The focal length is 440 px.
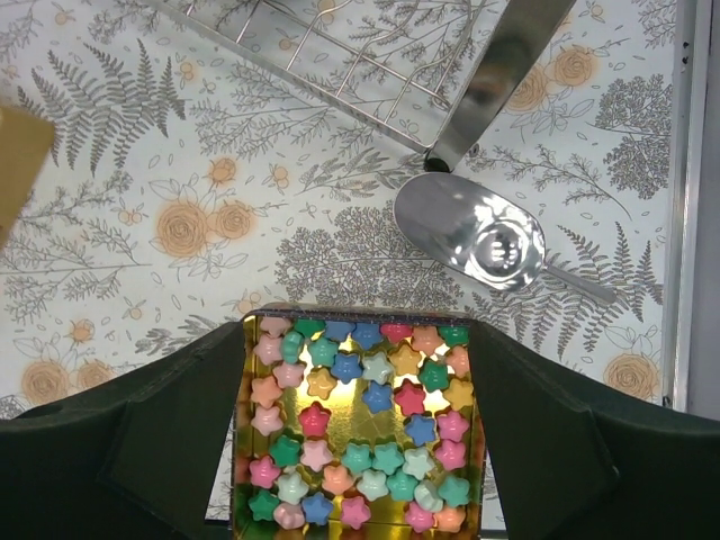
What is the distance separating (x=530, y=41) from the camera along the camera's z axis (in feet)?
0.530

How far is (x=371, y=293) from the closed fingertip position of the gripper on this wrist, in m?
0.192

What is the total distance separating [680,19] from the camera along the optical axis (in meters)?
0.321

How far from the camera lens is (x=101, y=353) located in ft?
1.158

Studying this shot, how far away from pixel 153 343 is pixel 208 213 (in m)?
0.113

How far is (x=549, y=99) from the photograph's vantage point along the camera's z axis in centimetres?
32.7

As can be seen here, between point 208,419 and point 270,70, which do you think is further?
point 270,70

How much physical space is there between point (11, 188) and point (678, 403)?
21.41 inches

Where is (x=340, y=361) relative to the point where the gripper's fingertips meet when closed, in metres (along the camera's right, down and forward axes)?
(-0.014, 0.045, 0.178)

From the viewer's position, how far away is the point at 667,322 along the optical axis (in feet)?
1.089

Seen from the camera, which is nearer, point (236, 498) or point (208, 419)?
point (208, 419)

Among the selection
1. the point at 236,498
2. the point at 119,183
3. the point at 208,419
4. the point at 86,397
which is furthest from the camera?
the point at 119,183

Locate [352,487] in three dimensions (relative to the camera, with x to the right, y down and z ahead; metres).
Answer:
(-0.006, 0.164, 0.339)

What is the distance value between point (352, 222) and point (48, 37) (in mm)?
278

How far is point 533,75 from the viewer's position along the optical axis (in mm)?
326

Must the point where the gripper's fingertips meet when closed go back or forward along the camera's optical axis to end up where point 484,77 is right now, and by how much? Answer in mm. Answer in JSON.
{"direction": "forward", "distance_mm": 34}

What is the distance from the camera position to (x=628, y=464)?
6.0 centimetres

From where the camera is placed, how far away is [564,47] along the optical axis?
0.324m

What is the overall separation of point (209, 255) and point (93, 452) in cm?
29.3

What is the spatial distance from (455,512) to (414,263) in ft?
0.615

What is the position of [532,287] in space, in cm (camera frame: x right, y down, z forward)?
(13.1, 0.9, 33.4)

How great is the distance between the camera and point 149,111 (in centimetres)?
34.1

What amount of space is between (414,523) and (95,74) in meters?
0.423

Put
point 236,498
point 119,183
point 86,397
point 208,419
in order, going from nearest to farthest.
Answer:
1. point 86,397
2. point 208,419
3. point 236,498
4. point 119,183

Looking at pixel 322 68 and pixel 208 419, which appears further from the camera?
pixel 322 68

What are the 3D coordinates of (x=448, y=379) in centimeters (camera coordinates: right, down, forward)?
(6.5, 7.8, 32.8)

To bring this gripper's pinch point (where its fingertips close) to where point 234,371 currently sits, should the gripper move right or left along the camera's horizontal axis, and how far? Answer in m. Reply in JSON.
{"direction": "left", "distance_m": 0.037}
